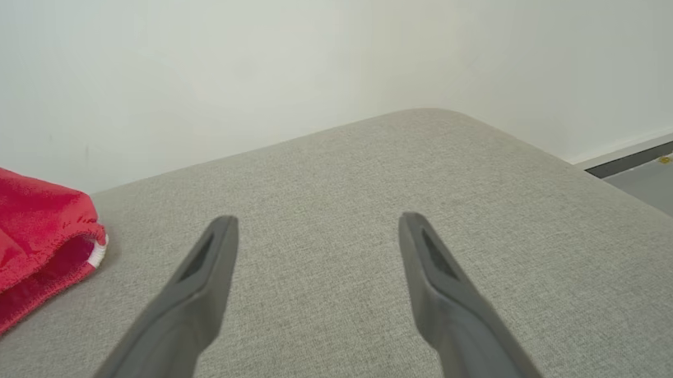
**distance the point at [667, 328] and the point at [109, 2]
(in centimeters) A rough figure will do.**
63 centimeters

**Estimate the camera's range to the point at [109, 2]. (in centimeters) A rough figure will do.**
51 centimeters

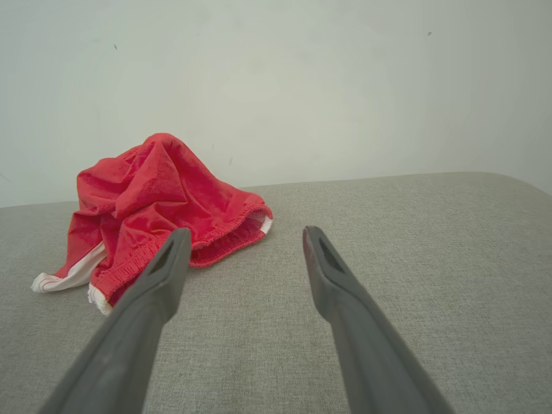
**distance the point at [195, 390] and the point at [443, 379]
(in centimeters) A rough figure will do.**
16 centimeters

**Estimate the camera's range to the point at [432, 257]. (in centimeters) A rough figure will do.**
27 centimeters

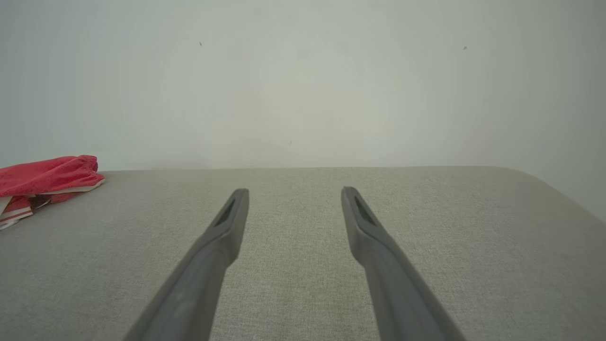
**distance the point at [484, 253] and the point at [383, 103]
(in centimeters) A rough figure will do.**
39 centimeters

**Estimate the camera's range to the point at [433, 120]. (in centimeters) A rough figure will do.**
54 centimeters

